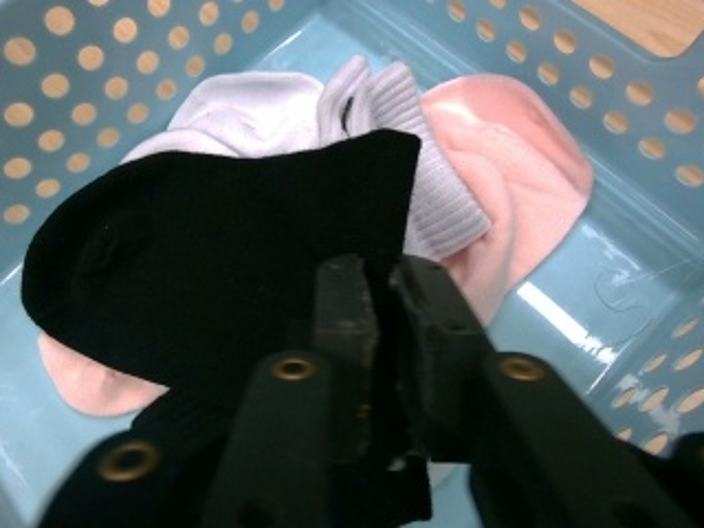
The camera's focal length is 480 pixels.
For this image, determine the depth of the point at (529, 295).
6.9in
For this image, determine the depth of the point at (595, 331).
6.7in
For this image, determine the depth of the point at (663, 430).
4.6in
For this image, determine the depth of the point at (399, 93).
6.3in
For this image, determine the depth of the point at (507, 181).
6.8in
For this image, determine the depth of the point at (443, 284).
3.7in
